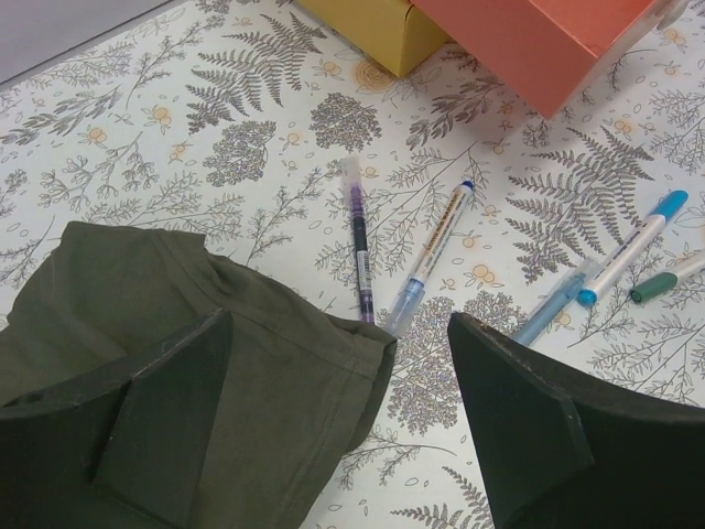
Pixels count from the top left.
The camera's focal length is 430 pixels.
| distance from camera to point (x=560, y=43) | 234 millimetres. |
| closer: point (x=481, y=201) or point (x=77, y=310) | Point (x=77, y=310). |
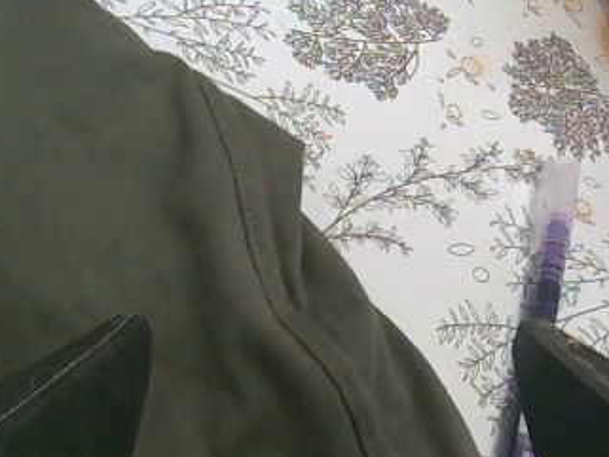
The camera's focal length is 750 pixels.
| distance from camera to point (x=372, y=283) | 244 millimetres. |
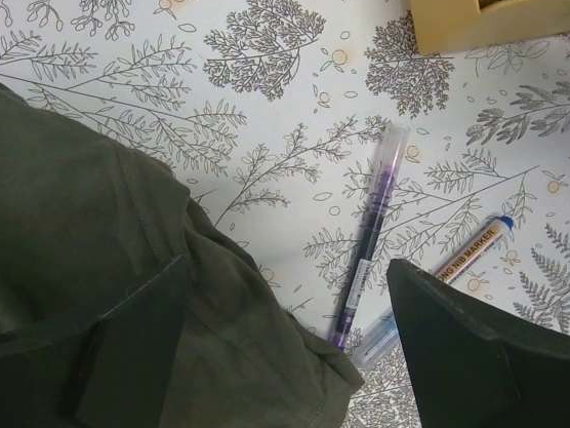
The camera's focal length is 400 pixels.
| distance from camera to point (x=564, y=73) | 266 millimetres. |
